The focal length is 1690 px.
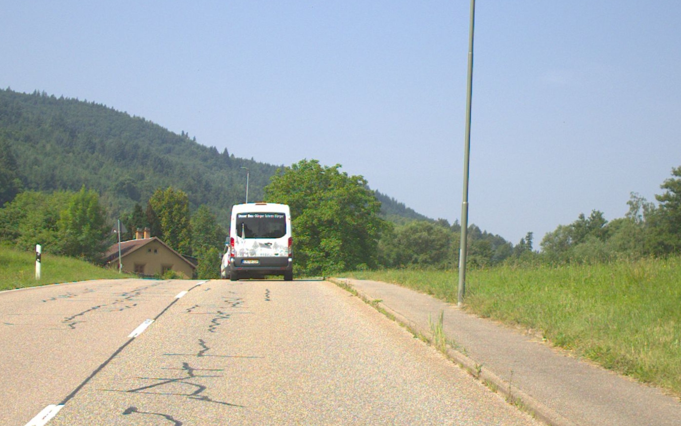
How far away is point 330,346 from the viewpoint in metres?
20.7

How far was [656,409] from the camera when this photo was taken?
1355 centimetres

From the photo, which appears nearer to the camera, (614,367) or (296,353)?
(614,367)

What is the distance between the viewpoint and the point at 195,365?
17.6m

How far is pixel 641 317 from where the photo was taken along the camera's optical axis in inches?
821

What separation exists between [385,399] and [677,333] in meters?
4.77

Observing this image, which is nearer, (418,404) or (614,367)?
(418,404)

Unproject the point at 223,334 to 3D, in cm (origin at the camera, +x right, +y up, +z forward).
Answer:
(-156, -161, 2250)

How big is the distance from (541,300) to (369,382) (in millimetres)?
10055

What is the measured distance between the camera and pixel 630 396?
1461 centimetres

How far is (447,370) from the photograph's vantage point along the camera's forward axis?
1742 cm

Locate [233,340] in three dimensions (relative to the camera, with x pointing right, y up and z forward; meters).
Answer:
(-1.36, -1.60, 21.43)

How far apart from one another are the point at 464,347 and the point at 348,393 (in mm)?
4770

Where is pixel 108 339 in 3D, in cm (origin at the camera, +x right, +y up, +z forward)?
(-290, -157, 2110)

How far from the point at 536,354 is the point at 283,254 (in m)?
34.1

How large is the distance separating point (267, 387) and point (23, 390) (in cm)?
219

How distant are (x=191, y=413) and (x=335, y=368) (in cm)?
453

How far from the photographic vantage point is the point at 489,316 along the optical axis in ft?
87.0

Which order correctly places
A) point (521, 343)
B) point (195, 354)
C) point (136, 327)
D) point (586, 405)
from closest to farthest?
point (586, 405), point (195, 354), point (521, 343), point (136, 327)

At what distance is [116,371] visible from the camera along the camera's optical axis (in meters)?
16.6

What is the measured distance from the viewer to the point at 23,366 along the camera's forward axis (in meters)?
17.1

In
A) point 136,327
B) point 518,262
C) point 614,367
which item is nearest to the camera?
point 614,367

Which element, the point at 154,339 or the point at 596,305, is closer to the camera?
the point at 154,339
